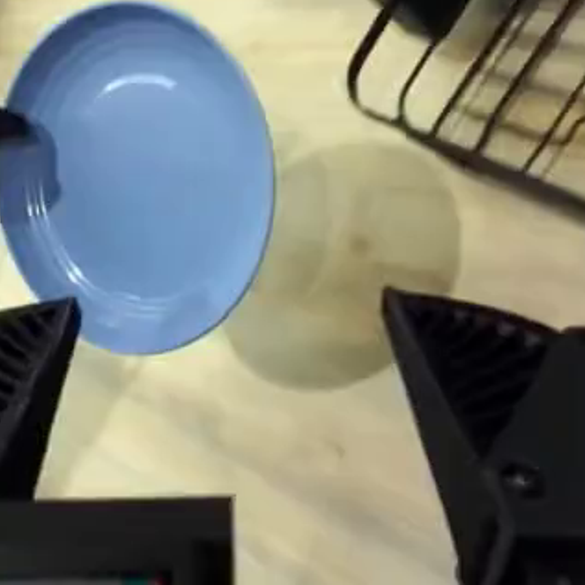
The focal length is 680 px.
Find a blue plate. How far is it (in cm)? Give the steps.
Pixel: (137, 187)
Edges: (134, 2), (134, 353)
Size in the image = 353 - 2 = 351 px
Real size ~ 17.3 cm
Depth = focal length * real size / size in the image = 680 * 17.3 / 351 = 33.5 cm
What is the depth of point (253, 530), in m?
0.43
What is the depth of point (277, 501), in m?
0.43
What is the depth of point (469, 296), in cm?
39.4
